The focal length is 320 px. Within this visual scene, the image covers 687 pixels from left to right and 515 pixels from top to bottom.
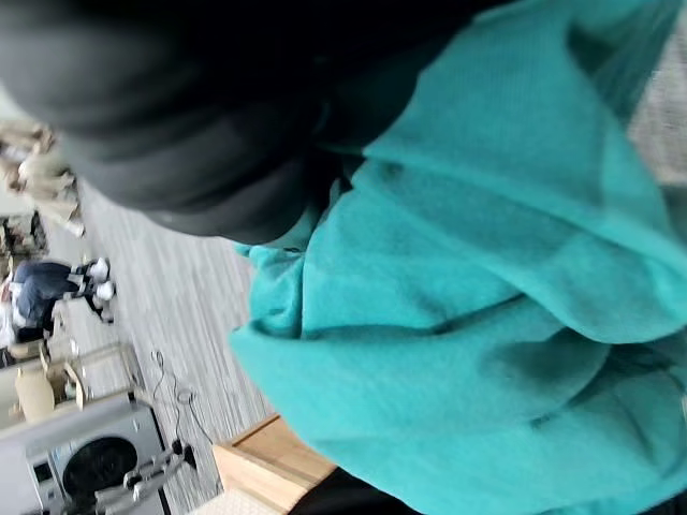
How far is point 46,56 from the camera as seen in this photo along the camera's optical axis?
0.281 feet

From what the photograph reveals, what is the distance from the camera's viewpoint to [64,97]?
0.10 meters

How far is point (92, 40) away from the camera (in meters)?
0.08

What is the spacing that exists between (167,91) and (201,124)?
0.01 m

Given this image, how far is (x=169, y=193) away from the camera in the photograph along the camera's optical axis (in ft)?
0.42

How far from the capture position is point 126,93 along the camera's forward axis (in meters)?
0.10

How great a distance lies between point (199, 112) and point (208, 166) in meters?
0.02

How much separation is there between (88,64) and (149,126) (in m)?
0.02

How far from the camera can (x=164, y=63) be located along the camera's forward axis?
0.10 meters

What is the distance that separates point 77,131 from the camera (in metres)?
0.11

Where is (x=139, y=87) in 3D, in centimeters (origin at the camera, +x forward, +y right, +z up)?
(9.7, -5.9, 5.5)

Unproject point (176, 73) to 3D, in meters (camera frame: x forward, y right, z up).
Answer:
(0.098, -0.048, 0.060)

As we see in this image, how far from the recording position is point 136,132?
109mm

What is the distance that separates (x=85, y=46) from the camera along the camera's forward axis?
8.5 centimetres

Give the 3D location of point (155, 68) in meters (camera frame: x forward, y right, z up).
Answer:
(0.094, -0.053, 0.059)
